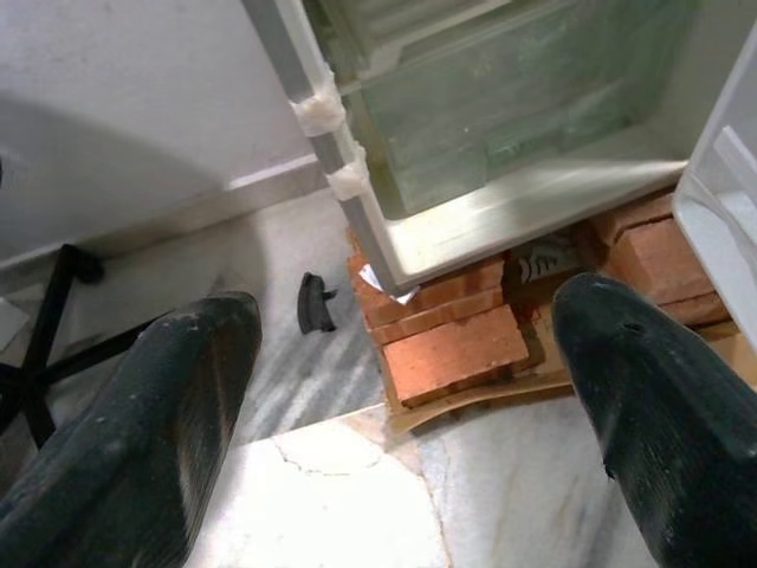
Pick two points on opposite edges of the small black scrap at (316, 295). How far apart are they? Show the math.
True size ≈ 10.6 cm
Edge pixels: (316, 276), (316, 329)
Apparent size = 329 − 276 = 53 px
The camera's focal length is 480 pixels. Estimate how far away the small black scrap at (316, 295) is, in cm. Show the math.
Depth = focal length × true size / apparent size = 480 × 10.6 / 53 = 96.0 cm
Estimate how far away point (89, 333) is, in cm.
99.2
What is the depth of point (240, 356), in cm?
8.9
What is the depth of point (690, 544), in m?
0.064
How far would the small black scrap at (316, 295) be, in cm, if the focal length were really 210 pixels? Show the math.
Depth = focal length × true size / apparent size = 210 × 10.6 / 53 = 42.0 cm
